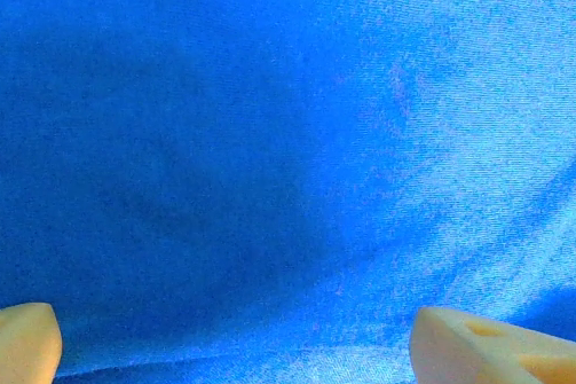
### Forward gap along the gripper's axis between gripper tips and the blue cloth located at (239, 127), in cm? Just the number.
2.4

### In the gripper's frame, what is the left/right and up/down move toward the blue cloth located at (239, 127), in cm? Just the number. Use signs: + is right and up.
(0.1, 3.5)

